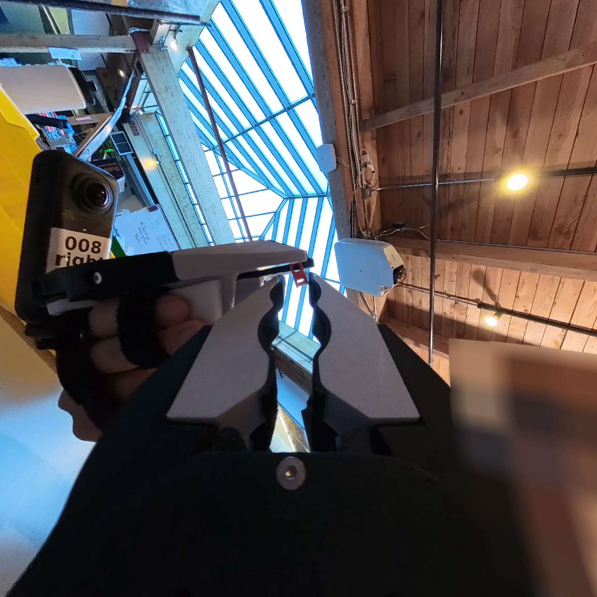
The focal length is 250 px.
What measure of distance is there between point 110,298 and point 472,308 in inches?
129.00

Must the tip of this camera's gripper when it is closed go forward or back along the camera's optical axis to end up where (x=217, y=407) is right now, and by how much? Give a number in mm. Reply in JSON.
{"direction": "back", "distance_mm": 86}

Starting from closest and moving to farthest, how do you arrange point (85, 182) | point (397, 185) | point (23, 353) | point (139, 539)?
point (139, 539), point (85, 182), point (23, 353), point (397, 185)

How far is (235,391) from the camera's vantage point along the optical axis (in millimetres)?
71

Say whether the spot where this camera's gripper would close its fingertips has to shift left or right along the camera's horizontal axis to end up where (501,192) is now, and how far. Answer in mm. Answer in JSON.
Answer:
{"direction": "right", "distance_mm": 1692}

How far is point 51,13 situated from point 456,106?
6.819 metres

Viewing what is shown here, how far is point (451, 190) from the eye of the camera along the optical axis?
2.365 m

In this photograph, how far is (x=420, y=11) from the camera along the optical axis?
1969 mm

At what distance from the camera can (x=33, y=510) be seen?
0.526ft

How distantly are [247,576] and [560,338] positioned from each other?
3.230 meters

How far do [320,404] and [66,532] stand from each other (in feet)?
0.187

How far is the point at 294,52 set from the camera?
4.333m

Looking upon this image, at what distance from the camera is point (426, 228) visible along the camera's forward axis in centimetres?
272.0

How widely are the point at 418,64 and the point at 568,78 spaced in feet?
3.510

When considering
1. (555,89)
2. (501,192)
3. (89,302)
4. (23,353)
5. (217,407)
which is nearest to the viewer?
(217,407)

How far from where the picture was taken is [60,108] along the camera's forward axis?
53.1 cm

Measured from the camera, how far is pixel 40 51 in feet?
12.846

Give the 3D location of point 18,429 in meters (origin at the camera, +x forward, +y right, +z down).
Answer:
(0.186, -0.208, 0.097)

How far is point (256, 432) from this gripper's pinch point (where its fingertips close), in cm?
12.1

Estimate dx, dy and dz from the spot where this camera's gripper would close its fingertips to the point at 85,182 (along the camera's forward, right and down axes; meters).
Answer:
(0.013, -0.140, -0.062)

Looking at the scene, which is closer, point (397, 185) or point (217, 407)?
point (217, 407)

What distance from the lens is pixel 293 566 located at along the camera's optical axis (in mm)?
39

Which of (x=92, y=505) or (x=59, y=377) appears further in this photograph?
(x=59, y=377)

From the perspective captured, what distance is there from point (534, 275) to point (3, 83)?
310.9 cm

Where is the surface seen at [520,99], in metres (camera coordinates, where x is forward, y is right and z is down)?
(1.772, 1.567, -1.407)

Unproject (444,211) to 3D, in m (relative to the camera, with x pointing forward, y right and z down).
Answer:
(2.494, 1.457, -0.862)

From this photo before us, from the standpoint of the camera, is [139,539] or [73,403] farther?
[73,403]
